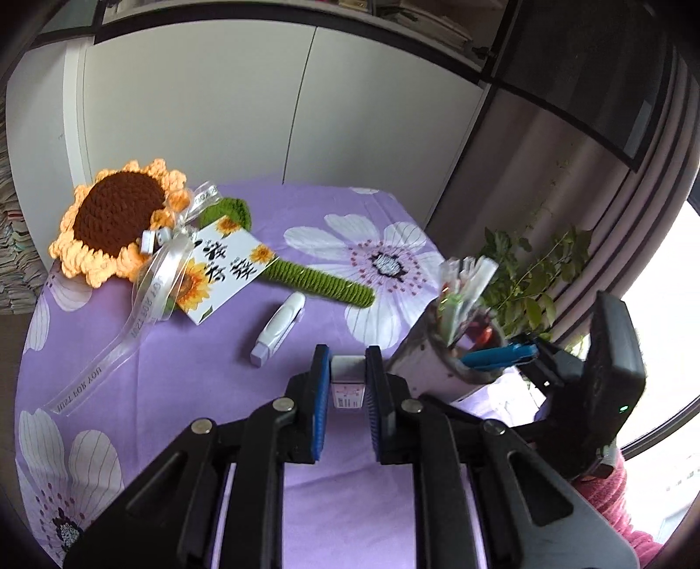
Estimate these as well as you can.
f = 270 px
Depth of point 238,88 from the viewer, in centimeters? 40.6
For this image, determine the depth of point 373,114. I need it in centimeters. 56.5
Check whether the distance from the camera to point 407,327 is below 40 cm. Yes.
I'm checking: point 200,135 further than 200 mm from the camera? Yes.
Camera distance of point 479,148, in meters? 0.719
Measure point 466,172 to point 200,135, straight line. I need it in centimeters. 79.2
